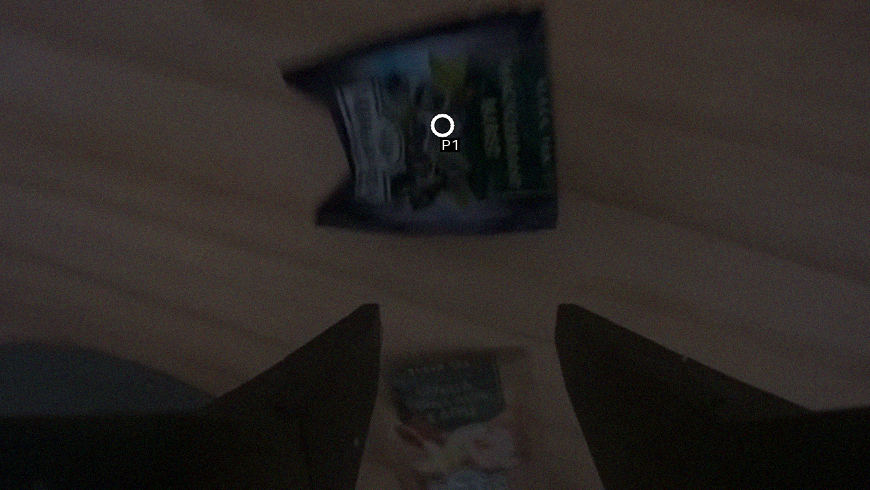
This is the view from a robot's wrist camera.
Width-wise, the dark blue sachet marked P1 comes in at 6.1 cm.
